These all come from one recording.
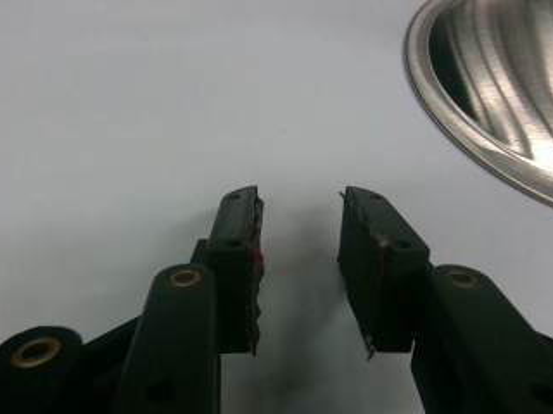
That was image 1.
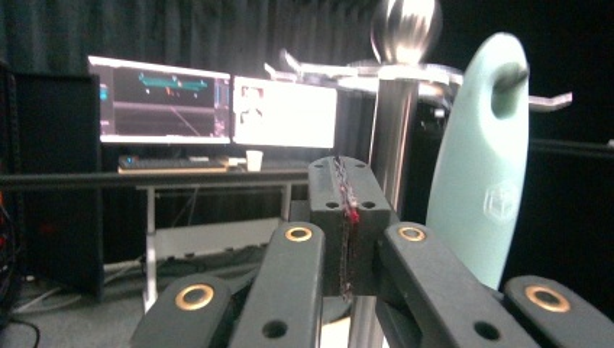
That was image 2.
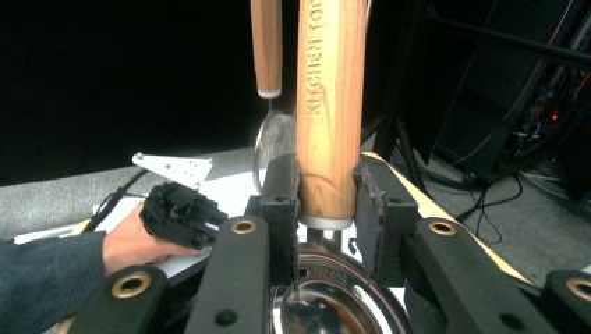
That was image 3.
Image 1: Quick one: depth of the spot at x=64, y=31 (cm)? 16.4
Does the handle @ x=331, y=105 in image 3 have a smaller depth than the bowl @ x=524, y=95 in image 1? yes
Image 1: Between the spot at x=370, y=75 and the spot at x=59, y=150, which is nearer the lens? spot at x=59, y=150
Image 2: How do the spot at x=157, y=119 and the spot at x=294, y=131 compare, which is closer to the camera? spot at x=157, y=119
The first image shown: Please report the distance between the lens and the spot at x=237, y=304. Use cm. 6.9
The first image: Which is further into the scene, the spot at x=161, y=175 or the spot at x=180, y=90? spot at x=180, y=90
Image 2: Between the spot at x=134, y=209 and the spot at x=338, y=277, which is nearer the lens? spot at x=338, y=277
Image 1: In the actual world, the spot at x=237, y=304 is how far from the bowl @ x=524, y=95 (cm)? 14.0
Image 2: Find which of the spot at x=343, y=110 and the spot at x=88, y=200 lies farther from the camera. spot at x=343, y=110
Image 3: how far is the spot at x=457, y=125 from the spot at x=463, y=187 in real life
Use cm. 32.1
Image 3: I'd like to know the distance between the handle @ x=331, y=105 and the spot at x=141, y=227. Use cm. 34.3
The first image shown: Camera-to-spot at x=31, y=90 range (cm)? 14.5
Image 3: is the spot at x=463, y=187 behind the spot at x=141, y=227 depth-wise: yes
